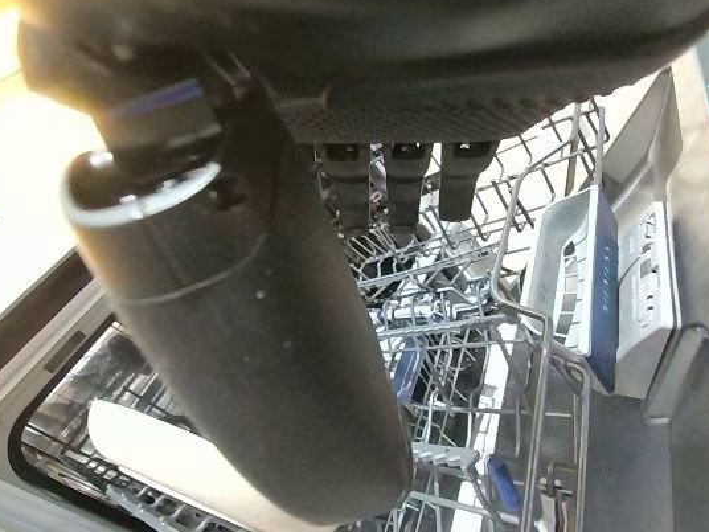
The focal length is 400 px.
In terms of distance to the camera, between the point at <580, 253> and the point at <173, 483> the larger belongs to the point at <580, 253>.
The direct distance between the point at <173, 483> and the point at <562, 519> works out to 0.21 m.
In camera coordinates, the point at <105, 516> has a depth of 0.33 m.
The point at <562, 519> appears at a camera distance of 0.20 m.
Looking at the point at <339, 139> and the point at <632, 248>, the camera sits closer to the point at <339, 139>.
